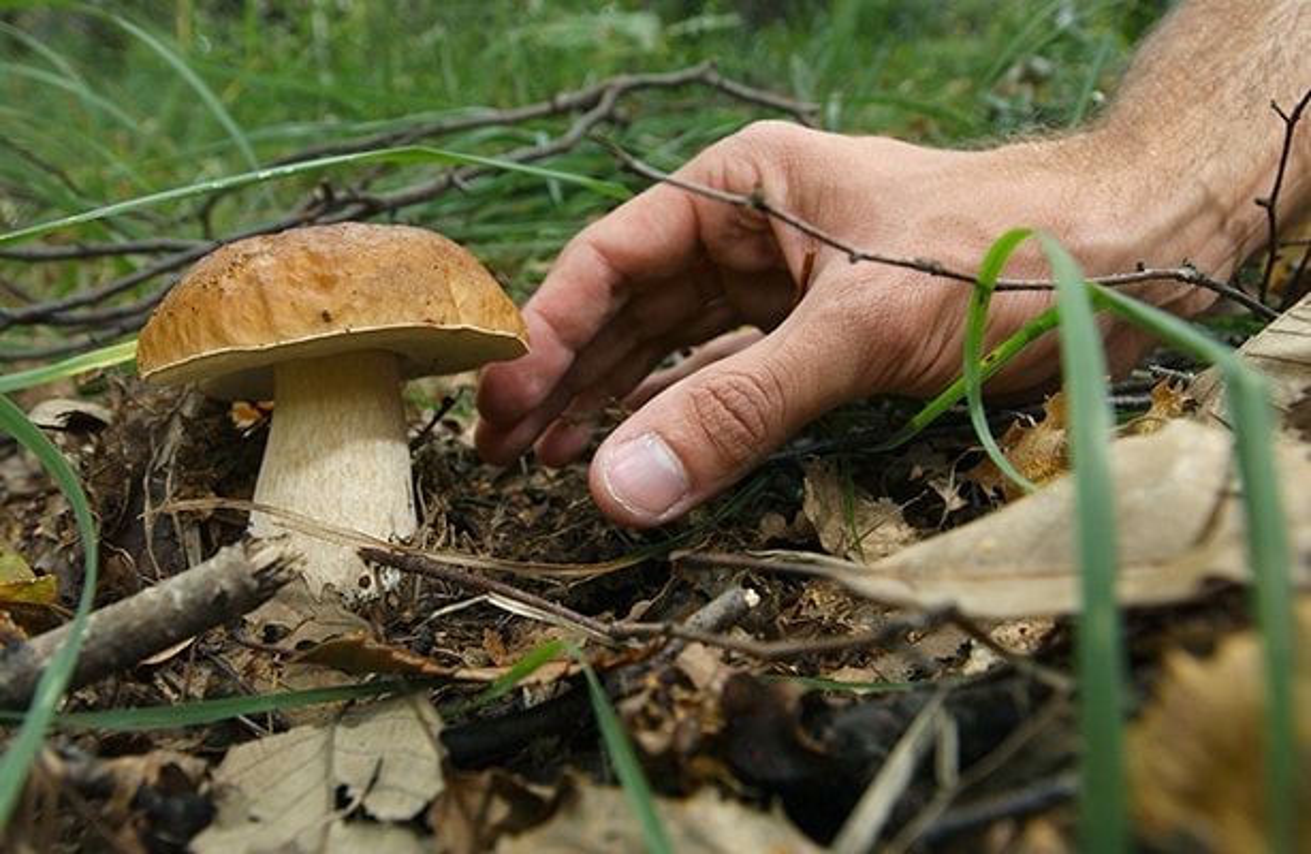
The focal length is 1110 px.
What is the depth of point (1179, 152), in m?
0.35
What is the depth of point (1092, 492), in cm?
14.9
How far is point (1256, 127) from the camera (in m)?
0.36
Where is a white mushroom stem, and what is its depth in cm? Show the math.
Pixel: (338, 462)
Opposite edges: (338, 357), (338, 590)
Span in the image = 590 - 357 = 233 px
Actual span ≈ 6.9 cm
Distance from the camera = focal length × actual span / span in the image = 1110 × 6.9 / 233 = 32.9 cm
